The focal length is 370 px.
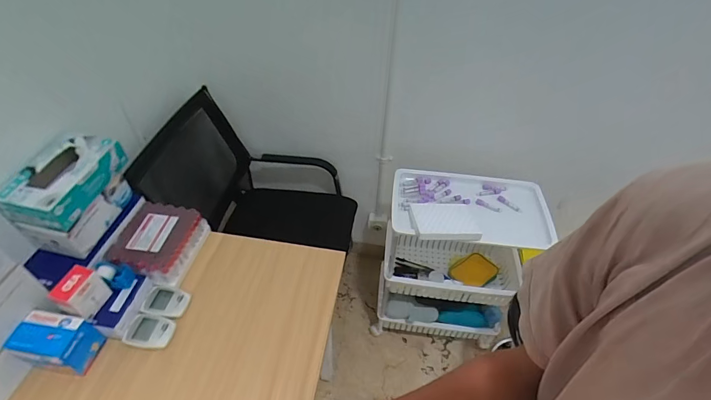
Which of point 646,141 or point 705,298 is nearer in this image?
point 705,298

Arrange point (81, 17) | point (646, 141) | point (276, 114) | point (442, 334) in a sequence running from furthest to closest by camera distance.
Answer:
point (442, 334) → point (646, 141) → point (276, 114) → point (81, 17)

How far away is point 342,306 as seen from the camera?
1504 millimetres

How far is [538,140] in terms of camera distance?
3.635 ft

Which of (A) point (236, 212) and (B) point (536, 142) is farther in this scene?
(A) point (236, 212)

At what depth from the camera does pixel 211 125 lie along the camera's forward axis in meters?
1.129

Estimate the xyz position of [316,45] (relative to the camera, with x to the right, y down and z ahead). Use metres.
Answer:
(-0.065, -0.258, 0.627)

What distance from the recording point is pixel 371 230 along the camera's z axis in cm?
146.9

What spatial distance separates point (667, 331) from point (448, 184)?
919 millimetres

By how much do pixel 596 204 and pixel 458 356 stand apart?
72.3cm

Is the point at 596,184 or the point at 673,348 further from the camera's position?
the point at 596,184

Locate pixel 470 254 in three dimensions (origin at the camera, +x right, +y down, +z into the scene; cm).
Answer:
(40.0, 19.0, 130.6)

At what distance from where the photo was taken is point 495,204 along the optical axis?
3.552ft

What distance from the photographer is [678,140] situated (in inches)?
45.64

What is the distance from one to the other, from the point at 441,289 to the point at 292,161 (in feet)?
2.089

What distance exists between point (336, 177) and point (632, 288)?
1100 mm

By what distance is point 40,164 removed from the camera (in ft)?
2.235

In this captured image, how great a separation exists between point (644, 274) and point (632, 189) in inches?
2.47

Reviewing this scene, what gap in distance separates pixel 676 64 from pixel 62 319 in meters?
1.478

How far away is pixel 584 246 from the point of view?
293 millimetres

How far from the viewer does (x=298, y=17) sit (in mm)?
538

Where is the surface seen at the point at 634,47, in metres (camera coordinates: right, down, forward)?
(0.657, -0.359, 0.883)

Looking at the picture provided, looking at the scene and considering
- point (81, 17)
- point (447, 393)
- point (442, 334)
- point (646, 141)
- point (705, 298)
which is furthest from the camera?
point (442, 334)
